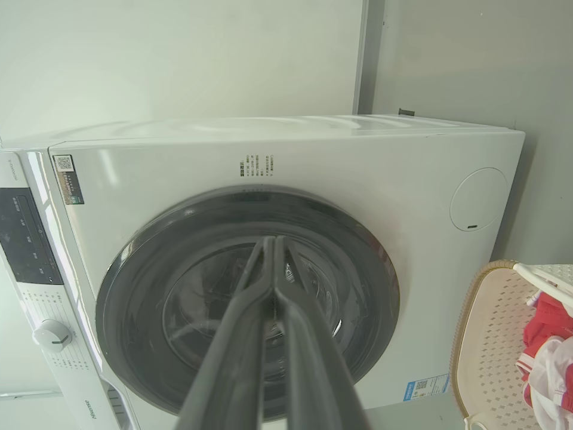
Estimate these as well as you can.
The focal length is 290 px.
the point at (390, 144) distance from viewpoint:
0.43 m
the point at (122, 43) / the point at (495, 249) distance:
1.07 m
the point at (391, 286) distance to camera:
0.49 m
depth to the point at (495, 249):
0.54 m
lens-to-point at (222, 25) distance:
0.87 m
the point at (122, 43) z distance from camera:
0.86 m
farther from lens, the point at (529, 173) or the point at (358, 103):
the point at (358, 103)
